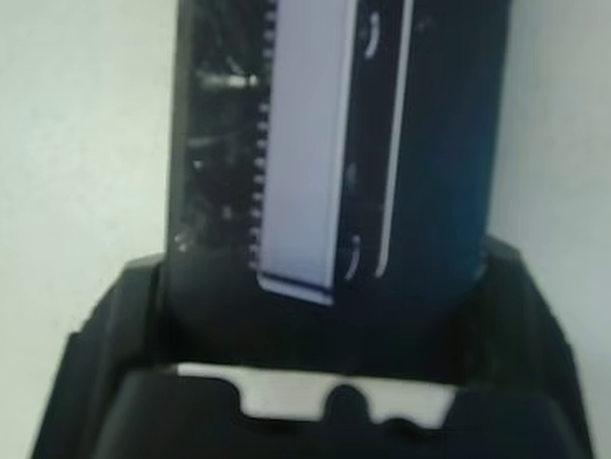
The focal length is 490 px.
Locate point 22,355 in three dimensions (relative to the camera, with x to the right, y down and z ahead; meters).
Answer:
(-0.073, 0.032, 0.122)

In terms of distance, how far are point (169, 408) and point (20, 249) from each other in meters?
0.10

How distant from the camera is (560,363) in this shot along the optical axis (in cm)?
7.4

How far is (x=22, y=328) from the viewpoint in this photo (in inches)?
4.84

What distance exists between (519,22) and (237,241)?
0.09 m

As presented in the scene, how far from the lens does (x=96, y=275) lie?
4.83 inches

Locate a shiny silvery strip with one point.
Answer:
(312, 78)

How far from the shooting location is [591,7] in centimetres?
12.0

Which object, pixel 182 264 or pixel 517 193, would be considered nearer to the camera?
pixel 182 264

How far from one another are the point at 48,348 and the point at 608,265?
0.454 ft

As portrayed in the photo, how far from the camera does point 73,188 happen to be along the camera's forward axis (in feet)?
0.41

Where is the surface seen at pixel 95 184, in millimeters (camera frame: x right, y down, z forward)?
(-53, -11, 125)

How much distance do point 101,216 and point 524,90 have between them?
0.11 metres

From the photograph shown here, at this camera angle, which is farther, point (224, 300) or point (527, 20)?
point (527, 20)

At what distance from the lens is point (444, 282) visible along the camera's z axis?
0.280ft

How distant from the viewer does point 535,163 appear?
11.8 cm

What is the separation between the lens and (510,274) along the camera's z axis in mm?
89

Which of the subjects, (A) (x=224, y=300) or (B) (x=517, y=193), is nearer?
(A) (x=224, y=300)
